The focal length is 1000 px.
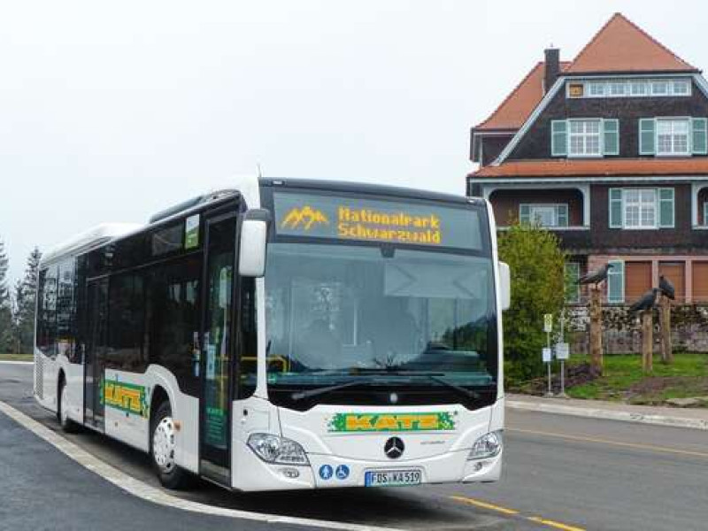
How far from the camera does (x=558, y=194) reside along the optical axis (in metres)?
47.2

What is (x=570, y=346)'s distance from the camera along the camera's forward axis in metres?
37.7

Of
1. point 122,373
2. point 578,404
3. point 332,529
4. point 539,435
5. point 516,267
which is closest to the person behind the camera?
point 332,529

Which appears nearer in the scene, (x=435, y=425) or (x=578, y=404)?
(x=435, y=425)

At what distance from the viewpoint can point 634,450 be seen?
15.6 metres

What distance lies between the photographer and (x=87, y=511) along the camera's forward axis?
28.7 ft

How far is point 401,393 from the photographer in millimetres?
8383

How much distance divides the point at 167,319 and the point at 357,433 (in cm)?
297

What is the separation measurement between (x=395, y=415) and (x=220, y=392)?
152 cm

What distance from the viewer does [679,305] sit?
39.9 metres

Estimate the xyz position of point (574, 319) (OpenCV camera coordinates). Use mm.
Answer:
(8682, 2140, 39500)

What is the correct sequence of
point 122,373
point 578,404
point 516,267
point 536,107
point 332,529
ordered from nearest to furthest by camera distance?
point 332,529, point 122,373, point 578,404, point 516,267, point 536,107

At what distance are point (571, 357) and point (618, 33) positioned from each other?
20.2 meters

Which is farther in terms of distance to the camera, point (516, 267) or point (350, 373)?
point (516, 267)

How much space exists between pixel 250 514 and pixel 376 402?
1.52m

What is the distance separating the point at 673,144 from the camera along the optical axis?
46969mm

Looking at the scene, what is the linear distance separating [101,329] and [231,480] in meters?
5.57

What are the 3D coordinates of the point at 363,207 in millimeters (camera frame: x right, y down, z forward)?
(81, -508, 8797)

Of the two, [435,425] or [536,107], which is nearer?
[435,425]

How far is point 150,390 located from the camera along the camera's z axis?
10648 mm

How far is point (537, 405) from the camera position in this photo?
1008 inches

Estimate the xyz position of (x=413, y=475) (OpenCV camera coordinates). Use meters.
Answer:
(0.50, 1.76, 8.39)

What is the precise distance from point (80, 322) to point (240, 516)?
6.83 metres
